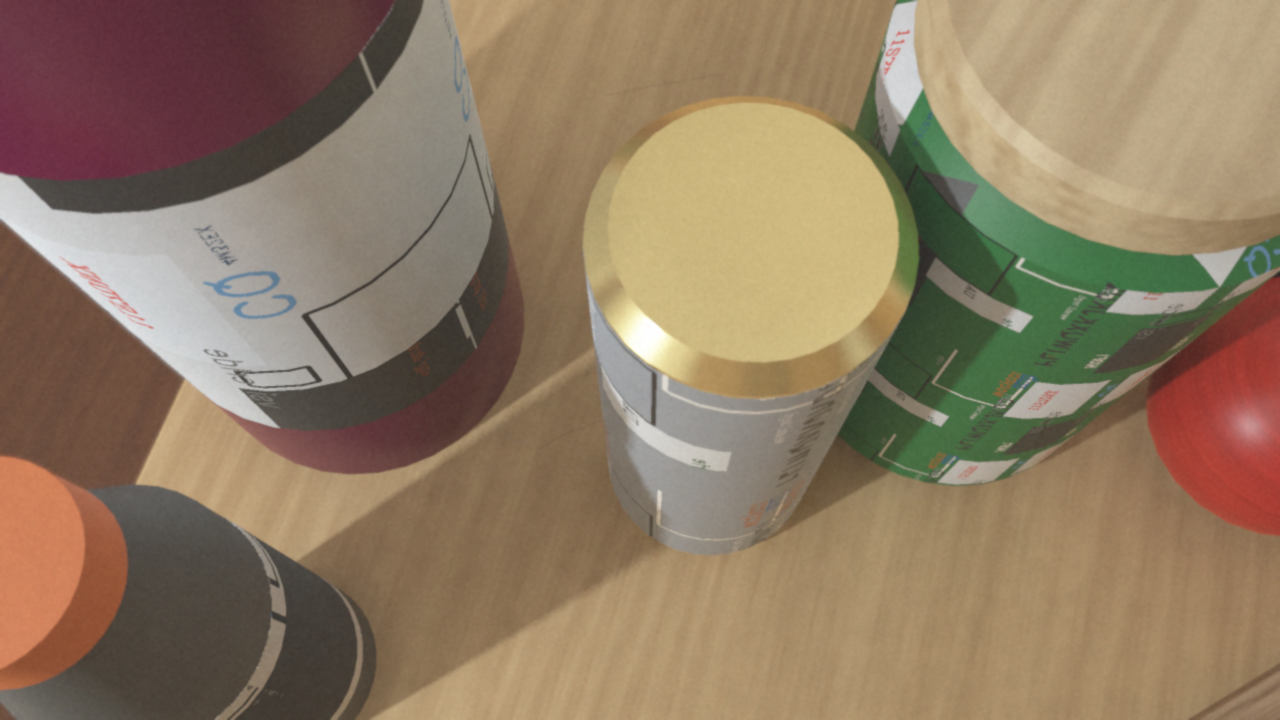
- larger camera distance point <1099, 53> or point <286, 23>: point <1099, 53>
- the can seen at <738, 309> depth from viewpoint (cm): 17
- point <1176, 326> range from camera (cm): 19
